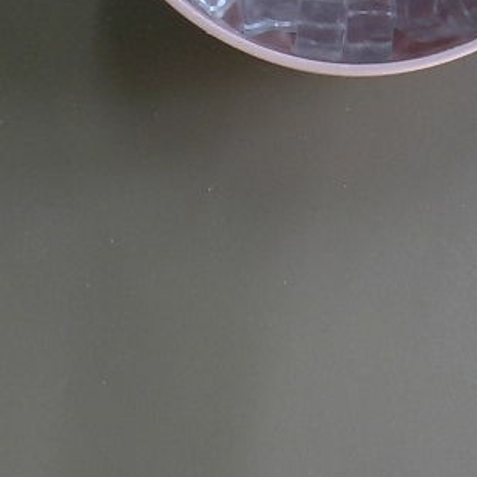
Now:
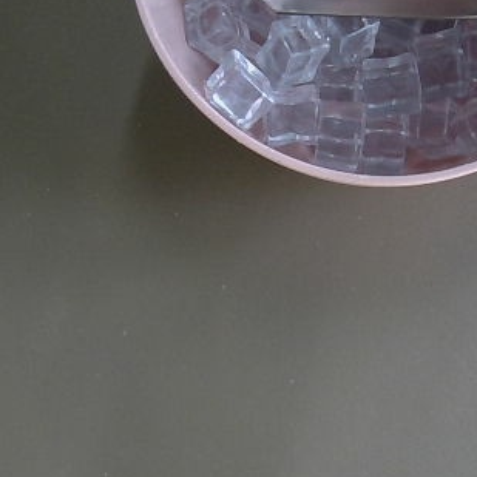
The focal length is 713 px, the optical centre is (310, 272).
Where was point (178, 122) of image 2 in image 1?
[150, 14]
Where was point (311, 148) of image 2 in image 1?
[291, 36]
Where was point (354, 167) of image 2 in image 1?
[338, 55]
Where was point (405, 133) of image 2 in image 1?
[392, 14]
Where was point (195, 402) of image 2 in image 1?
[188, 308]
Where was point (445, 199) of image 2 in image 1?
[439, 86]
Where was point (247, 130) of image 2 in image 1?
[219, 19]
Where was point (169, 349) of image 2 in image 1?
[158, 256]
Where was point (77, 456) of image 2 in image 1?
[76, 366]
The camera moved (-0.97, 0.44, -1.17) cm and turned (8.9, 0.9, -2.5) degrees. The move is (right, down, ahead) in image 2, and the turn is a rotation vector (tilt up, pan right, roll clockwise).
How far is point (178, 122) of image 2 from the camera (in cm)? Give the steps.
In image 1: (150, 14)
Lens distortion: small
Corrected for the turn = (150, 14) rotated by (-8.9, -0.9, 2.5) degrees = (154, 126)
Disparity in x = 154 - 178 = -24 px
Pixels from centre = 154 - 310 = -156 px
Depth = (focal length * move right - pixels from centre * move ahead) / disparity = (713 * (-0.97) - (-156) * (-1.17)) / (-24) = (-691.61 - 182.52) / (-24) = -874.13 / (-24) = 36.4 cm
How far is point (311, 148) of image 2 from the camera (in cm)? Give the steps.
In image 1: (291, 36)
Lens distortion: small
Corrected for the turn = (291, 36) rotated by (-8.9, -0.9, 2.5) degrees = (288, 153)
Disparity in x = 288 - 311 = -23 px
Pixels from centre = 288 - 310 = -22 px
Depth = (focal length * move right - pixels from centre * move ahead) / disparity = (713 * (-0.97) - (-22) * (-1.17)) / (-23) = (-691.61 - 25.74) / (-23) = -717.35 / (-23) = 31.2 cm
